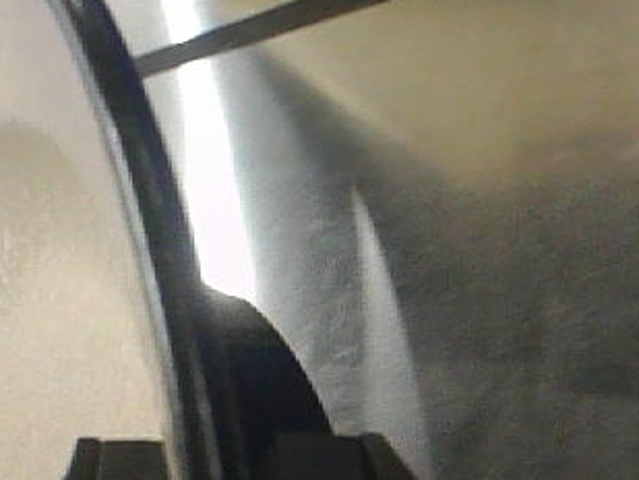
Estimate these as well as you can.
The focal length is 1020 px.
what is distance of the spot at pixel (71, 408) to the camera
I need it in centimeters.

Its depth is about 19.2 cm.

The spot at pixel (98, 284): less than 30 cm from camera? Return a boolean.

True

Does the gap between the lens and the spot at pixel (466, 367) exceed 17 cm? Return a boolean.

True

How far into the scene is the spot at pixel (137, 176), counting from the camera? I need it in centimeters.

It's 10.1 cm away.

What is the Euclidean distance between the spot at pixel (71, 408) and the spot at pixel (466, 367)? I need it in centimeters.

About 14.6 cm, straight-line.

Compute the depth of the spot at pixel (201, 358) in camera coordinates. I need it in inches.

It's about 3.6 in away.

